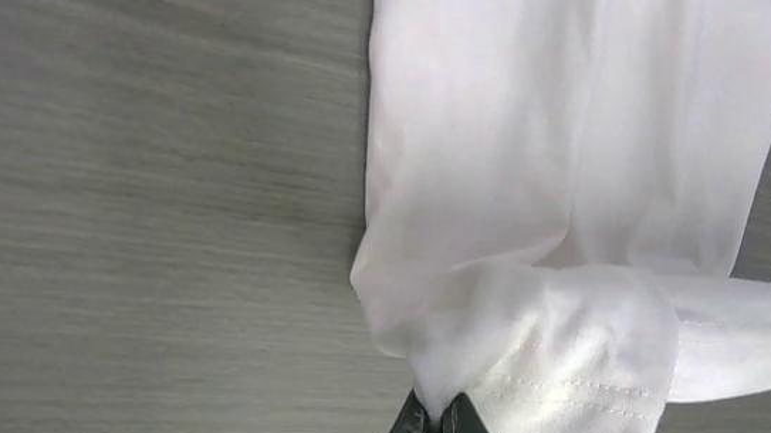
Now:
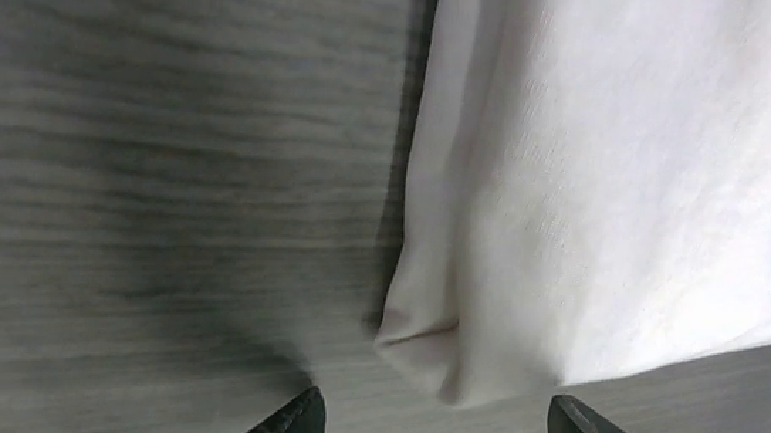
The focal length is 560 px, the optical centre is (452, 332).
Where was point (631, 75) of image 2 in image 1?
out of view
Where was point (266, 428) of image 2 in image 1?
on the gripper
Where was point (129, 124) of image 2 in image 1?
out of view
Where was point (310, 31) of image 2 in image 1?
out of view
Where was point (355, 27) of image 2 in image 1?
out of view
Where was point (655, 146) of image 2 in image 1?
out of view
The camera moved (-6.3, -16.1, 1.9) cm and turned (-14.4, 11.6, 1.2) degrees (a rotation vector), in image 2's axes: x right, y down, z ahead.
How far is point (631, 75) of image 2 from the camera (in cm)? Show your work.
Same point in image 1: out of view, so can't triangulate
Estimated depth ≈ 11.6 cm
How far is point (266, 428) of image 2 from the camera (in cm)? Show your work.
Same point in image 1: it moves with the camera, so can't triangulate
Estimated depth ≈ 11.2 cm
